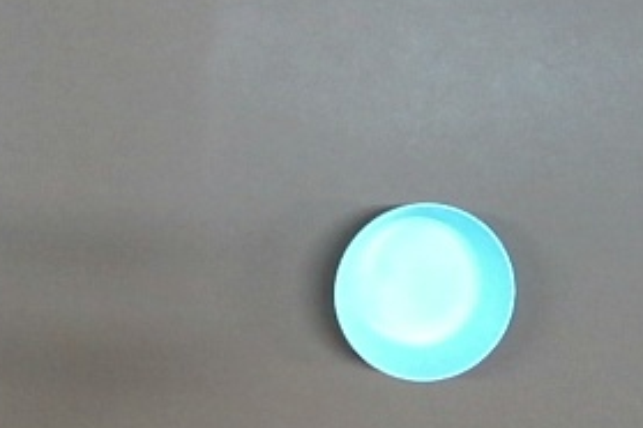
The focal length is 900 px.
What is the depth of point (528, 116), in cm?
61.7
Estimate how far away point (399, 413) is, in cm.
64.2
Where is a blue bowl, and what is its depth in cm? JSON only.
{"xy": [427, 281], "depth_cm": 62.5}
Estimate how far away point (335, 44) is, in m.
0.613
